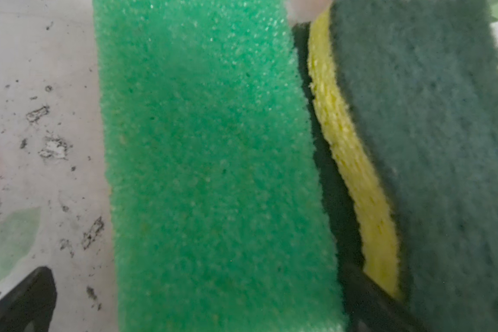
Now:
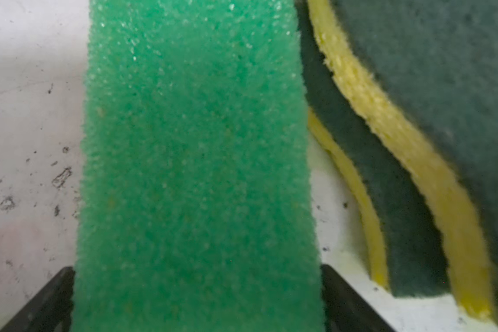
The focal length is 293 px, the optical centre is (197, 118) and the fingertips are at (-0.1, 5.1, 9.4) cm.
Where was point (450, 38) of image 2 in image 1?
[415, 96]
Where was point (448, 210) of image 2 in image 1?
[375, 239]
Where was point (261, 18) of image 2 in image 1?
[262, 37]
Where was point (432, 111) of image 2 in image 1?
[387, 149]
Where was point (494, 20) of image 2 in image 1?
[452, 94]
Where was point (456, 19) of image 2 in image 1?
[424, 82]
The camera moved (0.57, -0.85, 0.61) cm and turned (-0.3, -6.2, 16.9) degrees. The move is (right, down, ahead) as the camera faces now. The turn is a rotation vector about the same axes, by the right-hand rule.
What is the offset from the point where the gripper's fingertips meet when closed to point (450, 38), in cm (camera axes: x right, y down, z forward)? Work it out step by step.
Match in image 1: (415, 96)
Lens distortion: small, but non-square pixels can throw off triangulation
Depth ≈ 8.3 cm
Right of the camera ≈ 7.2 cm
Down from the camera ≈ -2.1 cm
Offset = (right, down, depth) - fingertips = (7.2, -2.1, 8.3) - (-0.1, 5.1, 9.4) = (7.3, -7.2, -1.1) cm
Would closing now pinch that exact spot? no
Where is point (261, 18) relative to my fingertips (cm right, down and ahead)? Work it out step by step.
Match in image 1: (262, 37)
Lens distortion: small
Corrected for the turn = (262, 37) rotated by (0.3, 6.2, -16.9) degrees = (268, 13)
Shift in x = 268 - 261 = 7 px, too small to triangulate
Depth ≈ 8.9 cm
Right of the camera ≈ 2.0 cm
Down from the camera ≈ -2.9 cm
Offset = (right, down, depth) - fingertips = (2.0, -2.9, 8.9) - (-0.1, 5.1, 9.4) = (2.1, -8.0, -0.5) cm
Would closing now pinch that exact spot? no
